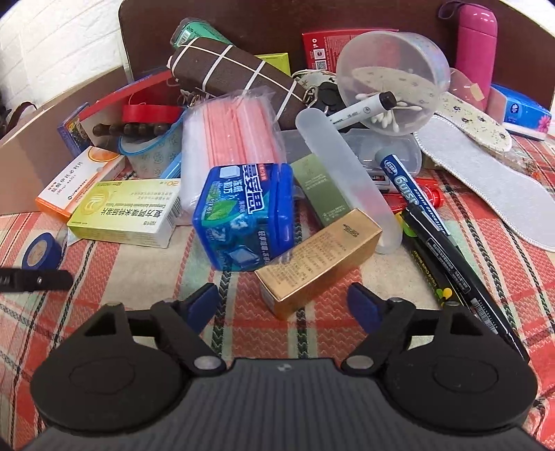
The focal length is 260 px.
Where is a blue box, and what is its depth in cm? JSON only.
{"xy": [243, 214], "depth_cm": 13.8}
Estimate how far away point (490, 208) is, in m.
0.20
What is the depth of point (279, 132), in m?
0.20
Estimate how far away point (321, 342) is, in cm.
13.9
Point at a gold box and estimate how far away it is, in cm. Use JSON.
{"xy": [320, 261], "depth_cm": 14.5}
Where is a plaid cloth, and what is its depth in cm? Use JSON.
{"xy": [468, 249], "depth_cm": 17.1}
